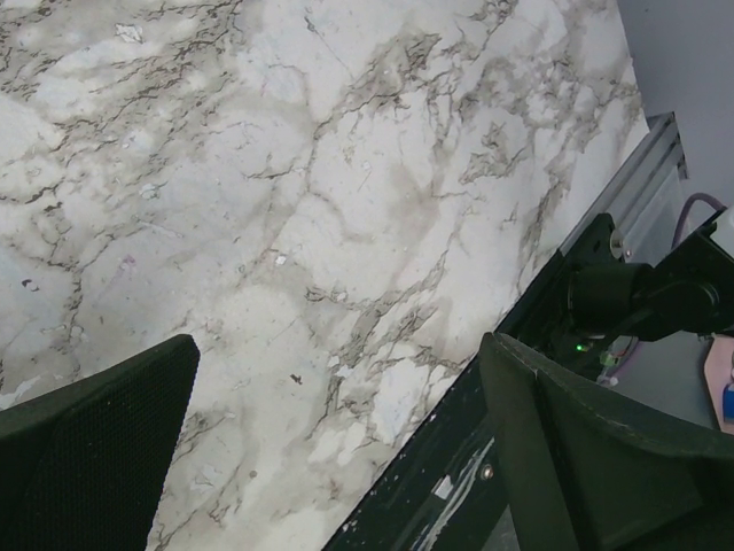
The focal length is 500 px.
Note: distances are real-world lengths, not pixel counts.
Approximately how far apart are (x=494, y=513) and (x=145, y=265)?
0.321 metres

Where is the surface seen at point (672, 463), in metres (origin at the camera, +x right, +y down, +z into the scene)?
(0.038, 0.023, 0.061)

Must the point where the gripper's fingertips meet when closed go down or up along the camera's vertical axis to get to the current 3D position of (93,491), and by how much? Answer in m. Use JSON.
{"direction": "down", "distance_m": 0.020}

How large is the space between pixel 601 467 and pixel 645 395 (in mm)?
572

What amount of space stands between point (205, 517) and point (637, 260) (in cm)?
50.8

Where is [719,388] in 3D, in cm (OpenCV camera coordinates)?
(51.0, 16.4, 71.6)

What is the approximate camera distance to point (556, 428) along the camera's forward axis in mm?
96

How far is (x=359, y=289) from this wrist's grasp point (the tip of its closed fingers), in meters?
0.152

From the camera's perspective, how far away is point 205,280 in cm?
23.8

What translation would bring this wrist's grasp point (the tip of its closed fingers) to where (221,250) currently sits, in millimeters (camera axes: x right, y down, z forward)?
(-62, -33, 95)

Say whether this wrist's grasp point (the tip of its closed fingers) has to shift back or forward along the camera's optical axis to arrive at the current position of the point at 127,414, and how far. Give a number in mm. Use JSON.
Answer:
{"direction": "back", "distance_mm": 45}

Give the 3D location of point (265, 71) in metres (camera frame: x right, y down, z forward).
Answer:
(-0.053, -0.106, 0.258)

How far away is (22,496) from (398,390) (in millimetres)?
264

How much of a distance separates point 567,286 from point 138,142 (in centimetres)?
36.4

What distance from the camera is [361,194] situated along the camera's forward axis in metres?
0.301

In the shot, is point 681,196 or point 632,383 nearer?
point 632,383

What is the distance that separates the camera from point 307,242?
0.276m

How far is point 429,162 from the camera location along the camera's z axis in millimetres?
339

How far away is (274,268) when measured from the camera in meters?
0.263

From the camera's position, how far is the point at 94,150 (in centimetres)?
20.7

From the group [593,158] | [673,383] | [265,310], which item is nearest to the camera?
[265,310]

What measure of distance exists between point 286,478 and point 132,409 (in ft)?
0.593

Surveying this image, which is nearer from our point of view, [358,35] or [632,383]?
[358,35]

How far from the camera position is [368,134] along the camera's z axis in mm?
304

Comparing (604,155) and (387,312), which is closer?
(387,312)

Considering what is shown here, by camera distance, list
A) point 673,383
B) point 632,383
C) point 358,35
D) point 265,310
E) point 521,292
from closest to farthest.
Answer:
point 265,310, point 358,35, point 521,292, point 632,383, point 673,383

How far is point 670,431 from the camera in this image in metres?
0.076
